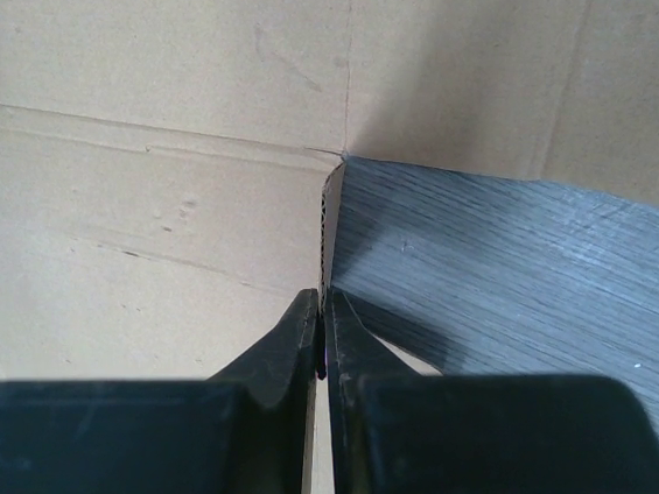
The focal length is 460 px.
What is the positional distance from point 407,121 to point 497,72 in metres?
0.030

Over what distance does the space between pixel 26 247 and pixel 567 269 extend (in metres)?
0.268

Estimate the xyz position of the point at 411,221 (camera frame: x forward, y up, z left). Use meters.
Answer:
(0.164, 0.009, -0.029)

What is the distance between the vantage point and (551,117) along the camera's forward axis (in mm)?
133

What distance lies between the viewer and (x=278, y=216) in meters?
0.182

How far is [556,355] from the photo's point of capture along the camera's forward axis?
0.552 ft

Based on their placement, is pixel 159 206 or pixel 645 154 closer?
pixel 645 154

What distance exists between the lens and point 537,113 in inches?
5.27

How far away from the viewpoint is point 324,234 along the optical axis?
16.4 centimetres

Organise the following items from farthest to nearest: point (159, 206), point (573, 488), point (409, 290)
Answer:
1. point (159, 206)
2. point (409, 290)
3. point (573, 488)

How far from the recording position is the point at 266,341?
0.098 metres

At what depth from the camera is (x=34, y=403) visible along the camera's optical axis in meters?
0.034

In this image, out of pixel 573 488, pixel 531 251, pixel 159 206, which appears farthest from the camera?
pixel 159 206

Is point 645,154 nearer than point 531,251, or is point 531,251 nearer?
point 645,154

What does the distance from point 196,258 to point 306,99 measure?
93 mm

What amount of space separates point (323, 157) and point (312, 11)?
0.156ft

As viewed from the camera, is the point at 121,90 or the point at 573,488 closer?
the point at 573,488

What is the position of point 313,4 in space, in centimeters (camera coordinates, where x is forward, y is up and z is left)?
(14.1, 7.6, 0.5)

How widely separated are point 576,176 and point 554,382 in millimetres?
123

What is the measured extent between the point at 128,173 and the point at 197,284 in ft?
0.195

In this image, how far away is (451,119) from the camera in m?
0.143

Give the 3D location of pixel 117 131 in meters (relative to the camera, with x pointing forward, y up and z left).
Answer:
(0.191, 0.049, 0.090)

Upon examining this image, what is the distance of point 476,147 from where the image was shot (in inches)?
5.68
